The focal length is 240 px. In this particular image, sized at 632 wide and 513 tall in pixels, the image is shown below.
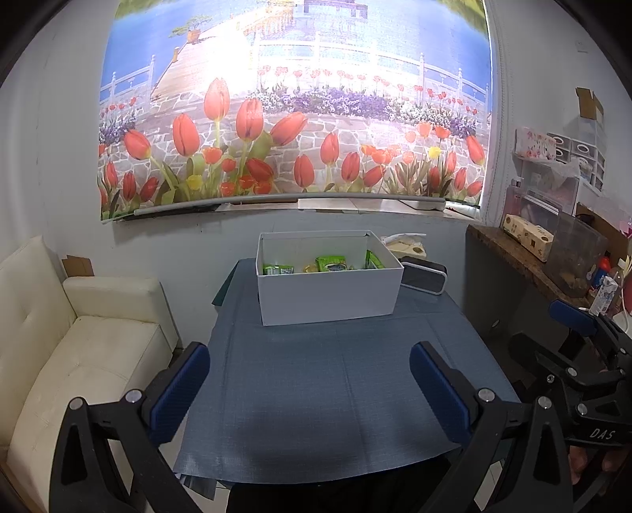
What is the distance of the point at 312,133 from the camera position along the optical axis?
62.5cm

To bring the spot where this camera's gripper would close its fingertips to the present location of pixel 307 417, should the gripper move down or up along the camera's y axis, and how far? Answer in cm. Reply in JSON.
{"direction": "down", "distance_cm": 17.9}

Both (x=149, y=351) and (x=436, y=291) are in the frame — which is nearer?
(x=436, y=291)

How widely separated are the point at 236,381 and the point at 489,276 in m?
1.164

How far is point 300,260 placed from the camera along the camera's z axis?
64.7 centimetres

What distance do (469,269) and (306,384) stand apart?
0.923 meters

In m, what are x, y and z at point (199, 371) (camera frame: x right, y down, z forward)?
(-0.050, 0.044, 0.094)

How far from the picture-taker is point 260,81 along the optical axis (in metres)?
0.514

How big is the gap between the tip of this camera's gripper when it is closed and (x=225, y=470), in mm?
274

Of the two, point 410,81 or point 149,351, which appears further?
point 149,351

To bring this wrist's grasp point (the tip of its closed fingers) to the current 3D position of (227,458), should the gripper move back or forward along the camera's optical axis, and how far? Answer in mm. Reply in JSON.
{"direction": "forward", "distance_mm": 114}

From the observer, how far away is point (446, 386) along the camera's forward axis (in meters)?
0.073

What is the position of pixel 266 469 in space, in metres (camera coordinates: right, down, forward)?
(-0.060, 0.259, 0.237)

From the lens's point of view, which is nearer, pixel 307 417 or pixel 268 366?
pixel 307 417

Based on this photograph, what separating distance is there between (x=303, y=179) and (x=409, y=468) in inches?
29.21

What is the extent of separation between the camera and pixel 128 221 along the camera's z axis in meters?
0.712

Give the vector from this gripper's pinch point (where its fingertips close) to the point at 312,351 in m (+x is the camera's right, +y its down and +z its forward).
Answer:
(0.001, 0.110, 0.300)

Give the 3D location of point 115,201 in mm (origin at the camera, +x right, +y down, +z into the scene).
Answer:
(-669, -242, 601)

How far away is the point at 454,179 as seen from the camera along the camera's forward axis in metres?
0.770

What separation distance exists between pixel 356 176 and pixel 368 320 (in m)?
0.457

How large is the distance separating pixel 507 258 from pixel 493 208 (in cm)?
31.4

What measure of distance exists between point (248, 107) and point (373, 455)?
2.699 feet

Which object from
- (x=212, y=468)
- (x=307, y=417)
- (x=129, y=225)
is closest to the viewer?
(x=212, y=468)

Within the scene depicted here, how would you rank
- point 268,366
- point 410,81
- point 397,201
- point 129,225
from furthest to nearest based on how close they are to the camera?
point 397,201
point 129,225
point 410,81
point 268,366

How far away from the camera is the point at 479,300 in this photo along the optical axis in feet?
3.382

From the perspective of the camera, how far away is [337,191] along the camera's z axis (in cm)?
73.6

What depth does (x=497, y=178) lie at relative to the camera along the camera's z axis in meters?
0.713
